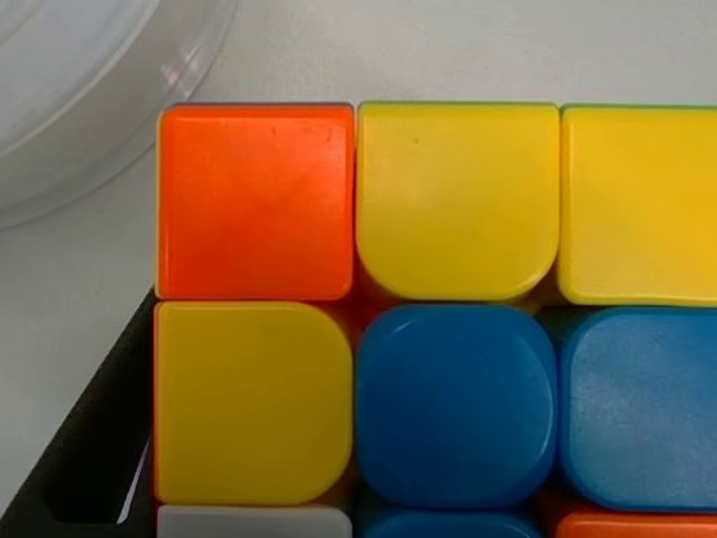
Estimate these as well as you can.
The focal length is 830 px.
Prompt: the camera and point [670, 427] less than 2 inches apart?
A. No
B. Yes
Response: A

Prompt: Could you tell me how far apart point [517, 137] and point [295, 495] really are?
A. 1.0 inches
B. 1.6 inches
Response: B

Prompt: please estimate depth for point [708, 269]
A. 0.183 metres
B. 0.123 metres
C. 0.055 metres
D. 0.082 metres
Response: D

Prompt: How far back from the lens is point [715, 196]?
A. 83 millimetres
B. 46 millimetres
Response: A

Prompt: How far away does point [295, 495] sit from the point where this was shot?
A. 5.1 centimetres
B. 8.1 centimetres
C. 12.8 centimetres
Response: B

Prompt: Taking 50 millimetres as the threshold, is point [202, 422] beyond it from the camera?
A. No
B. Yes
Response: B

